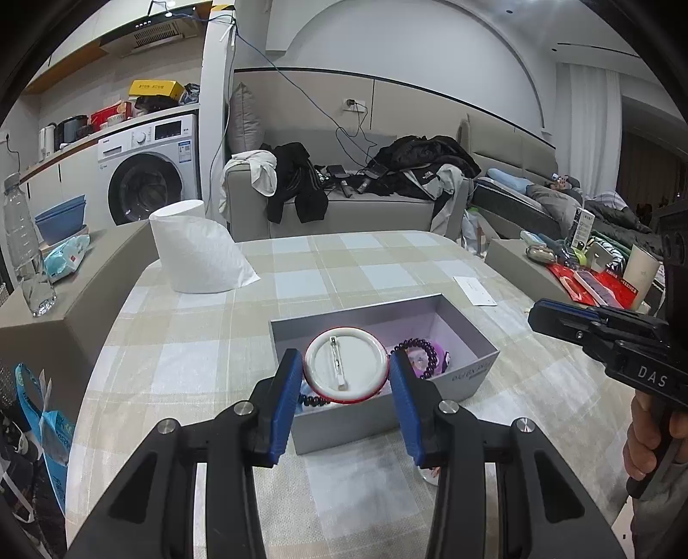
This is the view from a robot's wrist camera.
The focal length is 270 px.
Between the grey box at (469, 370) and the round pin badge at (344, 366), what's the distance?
Approx. 0.12 meters.

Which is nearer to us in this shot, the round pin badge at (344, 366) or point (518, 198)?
The round pin badge at (344, 366).

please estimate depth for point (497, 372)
Approx. 0.26 meters.

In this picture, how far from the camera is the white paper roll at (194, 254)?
Approx. 0.33 meters.

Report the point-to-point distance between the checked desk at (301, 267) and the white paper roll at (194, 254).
Approx. 0.18 meters.

